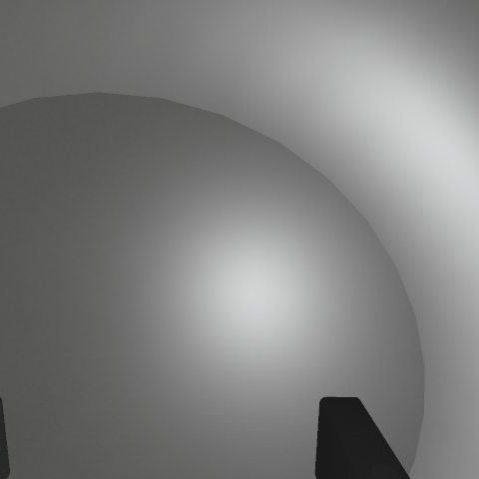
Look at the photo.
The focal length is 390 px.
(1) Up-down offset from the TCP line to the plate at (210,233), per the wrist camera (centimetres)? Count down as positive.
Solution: -4.5
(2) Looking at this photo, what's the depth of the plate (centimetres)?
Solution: 7.8
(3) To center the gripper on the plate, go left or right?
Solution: right
